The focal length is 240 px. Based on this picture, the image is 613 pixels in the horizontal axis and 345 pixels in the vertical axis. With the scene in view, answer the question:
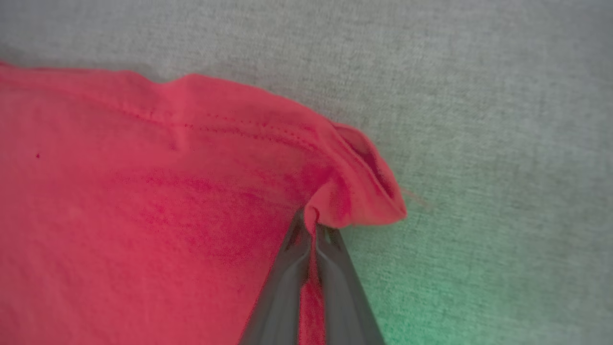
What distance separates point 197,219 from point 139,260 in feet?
0.11

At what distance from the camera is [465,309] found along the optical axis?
0.09 metres

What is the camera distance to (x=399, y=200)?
0.308 feet

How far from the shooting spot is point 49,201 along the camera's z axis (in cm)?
10.6

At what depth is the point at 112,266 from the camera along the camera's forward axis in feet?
0.34

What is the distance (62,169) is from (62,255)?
0.04m

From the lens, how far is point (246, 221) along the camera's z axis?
10.0 centimetres

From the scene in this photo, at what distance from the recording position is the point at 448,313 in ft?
0.31

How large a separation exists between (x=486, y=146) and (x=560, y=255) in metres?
0.05

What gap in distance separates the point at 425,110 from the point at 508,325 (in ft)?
0.30

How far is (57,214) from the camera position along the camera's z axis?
106mm

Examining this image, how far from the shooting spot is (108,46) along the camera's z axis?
0.12 meters

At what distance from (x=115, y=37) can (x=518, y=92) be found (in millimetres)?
188

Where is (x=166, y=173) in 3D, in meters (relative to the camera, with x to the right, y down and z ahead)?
(-0.060, 0.001, 0.101)

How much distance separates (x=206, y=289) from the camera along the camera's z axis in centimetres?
10.1

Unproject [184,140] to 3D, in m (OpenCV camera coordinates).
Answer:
(-0.050, -0.013, 0.097)

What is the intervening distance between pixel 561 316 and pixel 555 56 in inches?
4.18

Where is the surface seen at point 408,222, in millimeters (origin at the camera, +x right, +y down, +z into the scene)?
(42, 21, 97)
